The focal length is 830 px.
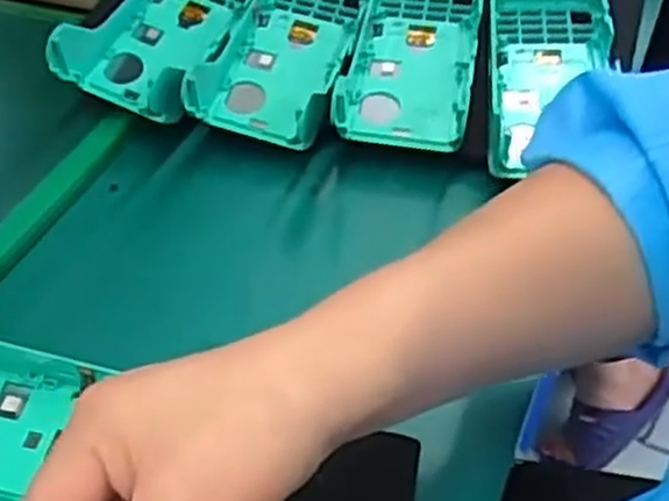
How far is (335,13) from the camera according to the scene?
1.917 ft

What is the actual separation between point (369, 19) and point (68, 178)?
0.228 metres

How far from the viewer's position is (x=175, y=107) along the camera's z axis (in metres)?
0.511

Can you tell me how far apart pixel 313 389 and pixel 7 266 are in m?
0.290

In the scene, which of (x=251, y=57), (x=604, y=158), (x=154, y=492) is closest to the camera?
(x=154, y=492)

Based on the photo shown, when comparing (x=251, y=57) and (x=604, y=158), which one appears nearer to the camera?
(x=604, y=158)

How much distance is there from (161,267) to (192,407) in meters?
0.276

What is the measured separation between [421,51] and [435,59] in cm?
1.2

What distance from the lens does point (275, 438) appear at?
240mm

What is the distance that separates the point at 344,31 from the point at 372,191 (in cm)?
12.2

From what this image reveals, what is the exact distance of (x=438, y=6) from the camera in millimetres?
590

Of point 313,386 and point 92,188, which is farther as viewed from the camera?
point 92,188

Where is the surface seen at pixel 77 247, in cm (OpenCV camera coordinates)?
(-15.8, -0.2, 49.6)

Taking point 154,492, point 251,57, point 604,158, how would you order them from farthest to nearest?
point 251,57, point 604,158, point 154,492

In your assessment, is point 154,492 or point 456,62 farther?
point 456,62

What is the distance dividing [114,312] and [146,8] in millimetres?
222

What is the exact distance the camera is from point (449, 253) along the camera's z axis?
0.299 metres

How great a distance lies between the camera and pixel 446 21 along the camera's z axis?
0.581 meters

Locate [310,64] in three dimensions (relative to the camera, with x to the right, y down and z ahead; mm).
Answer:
(-17, -124, 559)

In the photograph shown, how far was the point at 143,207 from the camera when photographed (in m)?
0.518

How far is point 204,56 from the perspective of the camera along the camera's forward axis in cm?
57.0

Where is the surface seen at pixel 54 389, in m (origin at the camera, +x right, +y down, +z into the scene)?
(-0.136, 0.068, 0.390)

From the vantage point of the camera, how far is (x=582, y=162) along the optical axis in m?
0.332
